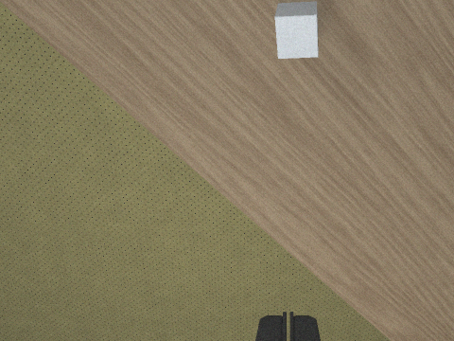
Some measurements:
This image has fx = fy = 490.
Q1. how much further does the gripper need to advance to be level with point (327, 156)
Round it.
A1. Approx. 13 in

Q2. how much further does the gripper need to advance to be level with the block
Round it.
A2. Approx. 12 in

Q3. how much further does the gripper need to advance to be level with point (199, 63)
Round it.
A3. Approx. 13 in

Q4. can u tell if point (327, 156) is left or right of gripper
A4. Right

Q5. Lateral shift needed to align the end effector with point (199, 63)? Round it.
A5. 3 in to the left

